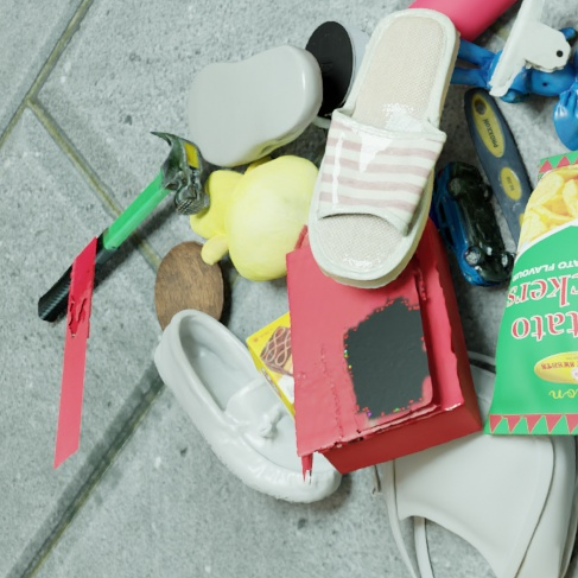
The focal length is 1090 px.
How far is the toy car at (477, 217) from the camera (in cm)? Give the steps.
Edge pixels: (447, 163), (490, 287)
Real size ≈ 11.9 cm
Size in the image = √((490 − 447)² + (287 − 163)²) = 131 px
Distance = focal length × real size ÷ size in the image = 1090 × 11.9 ÷ 131 = 99.0 cm
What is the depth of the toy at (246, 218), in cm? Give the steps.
Edge pixels: (188, 218), (307, 218)
Real size ≈ 12.1 cm
Size in the image = 307 − 188 = 119 px
Distance = focal length × real size ÷ size in the image = 1090 × 12.1 ÷ 119 = 110.8 cm
